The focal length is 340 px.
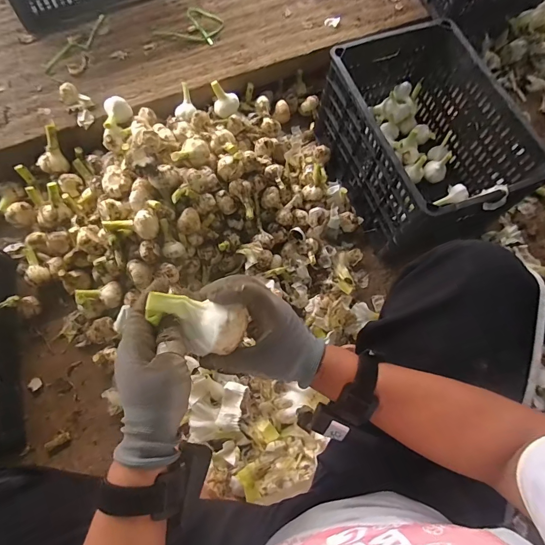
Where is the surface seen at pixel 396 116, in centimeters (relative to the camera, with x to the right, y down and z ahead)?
(31.0, -38.7, 91.3)

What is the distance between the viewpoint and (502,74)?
1104 mm

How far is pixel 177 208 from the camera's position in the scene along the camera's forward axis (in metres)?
0.776

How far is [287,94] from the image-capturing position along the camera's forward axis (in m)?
1.022

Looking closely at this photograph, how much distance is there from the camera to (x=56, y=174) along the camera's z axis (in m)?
0.844

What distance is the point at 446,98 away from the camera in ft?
2.921

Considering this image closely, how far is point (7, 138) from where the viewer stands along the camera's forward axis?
82.2 centimetres

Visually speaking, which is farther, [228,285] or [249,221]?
[249,221]

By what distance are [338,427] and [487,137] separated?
0.763 metres

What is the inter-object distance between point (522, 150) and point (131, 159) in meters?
0.796

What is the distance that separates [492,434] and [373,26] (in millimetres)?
1074

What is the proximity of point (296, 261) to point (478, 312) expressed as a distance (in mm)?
463

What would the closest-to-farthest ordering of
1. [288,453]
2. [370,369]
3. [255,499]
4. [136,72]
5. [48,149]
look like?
[370,369]
[255,499]
[288,453]
[48,149]
[136,72]

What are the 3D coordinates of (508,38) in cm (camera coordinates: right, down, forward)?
(71.8, -71.0, 114.3)

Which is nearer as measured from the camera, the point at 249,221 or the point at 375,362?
the point at 375,362

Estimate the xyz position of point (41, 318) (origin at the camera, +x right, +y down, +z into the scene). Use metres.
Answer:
(-0.533, 0.108, 0.763)

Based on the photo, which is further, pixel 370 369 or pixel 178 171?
pixel 178 171

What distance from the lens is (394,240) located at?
2.502ft

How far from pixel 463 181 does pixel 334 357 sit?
0.746m

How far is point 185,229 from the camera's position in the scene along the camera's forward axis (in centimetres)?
72.0

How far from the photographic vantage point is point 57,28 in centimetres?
97.0

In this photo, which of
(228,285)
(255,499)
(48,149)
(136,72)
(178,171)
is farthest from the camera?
(136,72)

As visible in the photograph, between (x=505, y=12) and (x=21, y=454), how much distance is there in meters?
1.676
